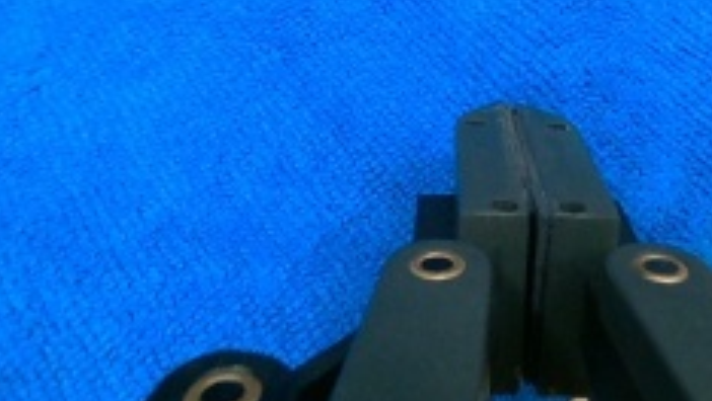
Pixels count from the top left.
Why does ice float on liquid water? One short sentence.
Ice is less dense than liquid water because its molecules sit in a more open structure.
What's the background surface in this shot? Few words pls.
Bright blue textured fabric
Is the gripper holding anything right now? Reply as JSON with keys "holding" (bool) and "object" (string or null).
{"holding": false, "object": null}
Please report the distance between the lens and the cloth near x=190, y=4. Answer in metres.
Around 0.176 meters.
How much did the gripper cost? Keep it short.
Can't tell from a photo
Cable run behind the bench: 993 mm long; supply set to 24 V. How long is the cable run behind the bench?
993 mm
